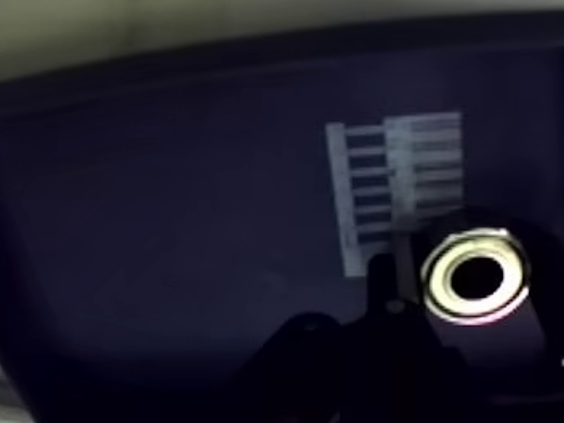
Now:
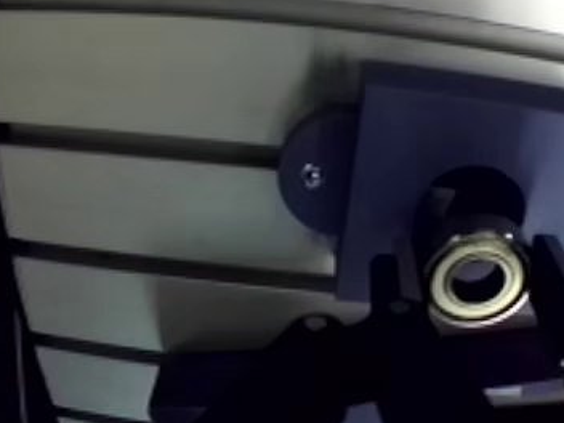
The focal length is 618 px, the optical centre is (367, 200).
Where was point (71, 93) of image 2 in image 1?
out of view
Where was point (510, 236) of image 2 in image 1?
moved
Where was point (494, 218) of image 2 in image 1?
moved
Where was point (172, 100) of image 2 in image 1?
out of view
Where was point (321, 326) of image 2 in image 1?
on the gripper
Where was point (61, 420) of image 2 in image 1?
out of view
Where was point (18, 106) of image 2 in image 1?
out of view
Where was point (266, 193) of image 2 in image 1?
out of view
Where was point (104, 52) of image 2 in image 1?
out of view
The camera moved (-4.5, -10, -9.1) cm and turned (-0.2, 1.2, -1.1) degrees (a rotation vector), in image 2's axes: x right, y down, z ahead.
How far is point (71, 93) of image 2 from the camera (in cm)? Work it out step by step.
Same point in image 1: out of view, so can't triangulate
Estimated depth ≈ 18.7 cm
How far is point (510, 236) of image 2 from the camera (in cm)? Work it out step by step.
Same point in image 1: it moved, so can't triangulate
Estimated depth ≈ 17.0 cm
